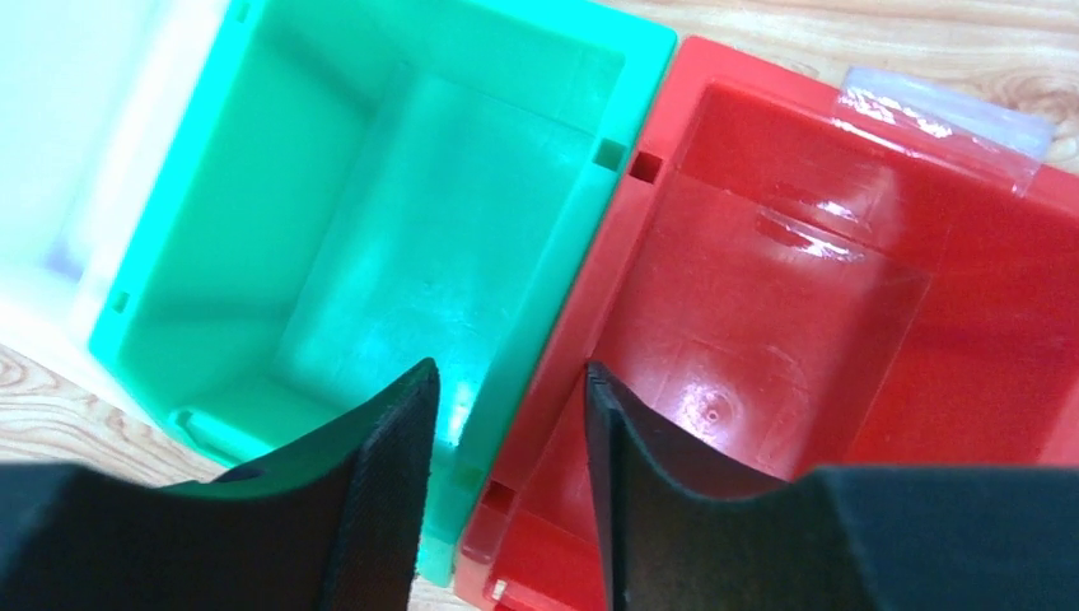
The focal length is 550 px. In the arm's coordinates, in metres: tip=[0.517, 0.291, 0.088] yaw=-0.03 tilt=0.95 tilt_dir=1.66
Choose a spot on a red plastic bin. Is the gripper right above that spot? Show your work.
Red plastic bin: pixel (826, 295)
Where the gripper would land: (512, 374)
Error right in the image: about 0.101 m
Error up in the image: about 0.025 m
Image right, in the arm's axes = (cos(yaw), sin(yaw)) = (cos(-0.03), sin(-0.03)) = (1.000, -0.030)
Image up, in the arm's axes = (-sin(yaw), cos(yaw)) = (0.030, 1.000)
Move = error right * image right + error up * image up = 0.101 * (1.000, -0.030) + 0.025 * (0.030, 1.000) = (0.102, 0.022) m
Goal = tip + move = (0.517, 0.291) + (0.102, 0.022) = (0.619, 0.313) m
Length of the move = sqrt(0.102^2 + 0.022^2) = 0.104 m
Lined up (within 0.02 m)? 0.104 >= 0.02, so no
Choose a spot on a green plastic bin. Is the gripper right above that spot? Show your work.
Green plastic bin: pixel (406, 136)
Where the gripper would land: (512, 374)
Error right in the image: about -0.057 m
Error up in the image: about 0.092 m
Image right, in the arm's axes = (cos(yaw), sin(yaw)) = (cos(-0.03), sin(-0.03)) = (1.000, -0.030)
Image up, in the arm's axes = (-sin(yaw), cos(yaw)) = (0.030, 1.000)
Move = error right * image right + error up * image up = -0.057 * (1.000, -0.030) + 0.092 * (0.030, 1.000) = (-0.054, 0.094) m
Goal = tip + move = (0.517, 0.291) + (-0.054, 0.094) = (0.463, 0.385) m
Length of the move = sqrt((-0.054)^2 + 0.094^2) = 0.108 m
Lined up (within 0.02 m)? 0.108 >= 0.02, so no
